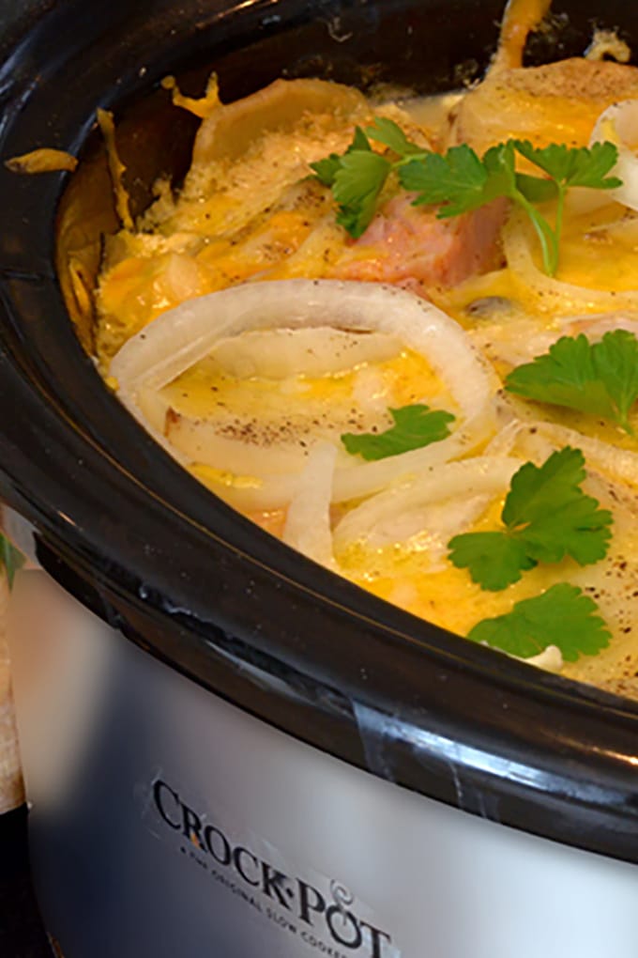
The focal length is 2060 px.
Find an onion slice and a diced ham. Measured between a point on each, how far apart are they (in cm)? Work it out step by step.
Onion slice: pixel (312, 312), depth ≈ 42.2 cm
Diced ham: pixel (423, 247), depth ≈ 44.4 cm
Offset in the image plane ≈ 2.8 cm
Depth offset = 44.4 - 42.2 = 2.2 cm
Straight-line distance = √(offset in the image plane² + depth offset²) = √(2.8² + 2.2²) = 3.6 cm
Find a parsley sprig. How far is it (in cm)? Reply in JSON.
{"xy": [463, 177], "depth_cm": 43.3}
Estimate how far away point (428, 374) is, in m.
0.418
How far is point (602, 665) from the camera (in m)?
0.358
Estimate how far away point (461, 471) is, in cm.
38.8
